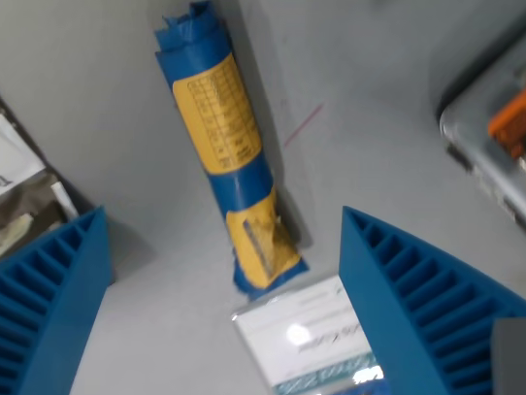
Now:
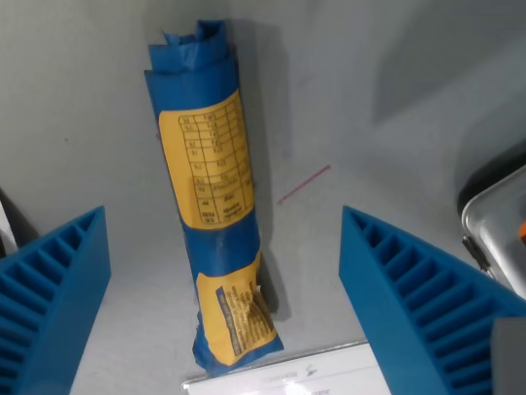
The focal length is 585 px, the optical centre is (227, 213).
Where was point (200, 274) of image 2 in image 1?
[228, 212]
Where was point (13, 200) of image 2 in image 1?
[69, 179]
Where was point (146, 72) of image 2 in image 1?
[156, 53]
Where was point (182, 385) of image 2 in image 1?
[232, 317]
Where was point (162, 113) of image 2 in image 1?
[174, 83]
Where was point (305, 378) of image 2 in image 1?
[335, 297]
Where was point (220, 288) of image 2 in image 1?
[246, 221]
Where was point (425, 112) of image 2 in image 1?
[393, 45]
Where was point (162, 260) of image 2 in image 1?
[197, 211]
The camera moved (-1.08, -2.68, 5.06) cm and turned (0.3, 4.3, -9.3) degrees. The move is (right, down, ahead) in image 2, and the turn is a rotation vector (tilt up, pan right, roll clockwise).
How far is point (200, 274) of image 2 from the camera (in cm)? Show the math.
In image 1: (228, 212)
Lens distortion: small
Corrected for the turn = (228, 212) rotated by (-0.3, -4.3, 9.3) degrees = (184, 212)
Disparity in y = 212 - 274 = -62 px
Pixels from centre = 212 - 213 = -1 px
Depth = (focal length · move down - pixels from centre · move ahead) / disparity = (585 · (-2.68) - (-1) · 5.06) / (-62) = (-1567.8 - (-5.06)) / (-62) = -1562.74 / (-62) = 25.2 cm
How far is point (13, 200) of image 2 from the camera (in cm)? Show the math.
In image 1: (69, 179)
Lens distortion: small
Corrected for the turn = (69, 179) rotated by (-0.3, -4.3, 9.3) degrees = (29, 152)
Disparity in y = 152 - 200 = -48 px
Pixels from centre = 152 - 213 = -61 px
Depth = (focal length · move down - pixels from centre · move ahead) / disparity = (585 · (-2.68) - (-61) · 5.06) / (-48) = (-1567.8 - (-308.66)) / (-48) = -1259.14 / (-48) = 26.2 cm
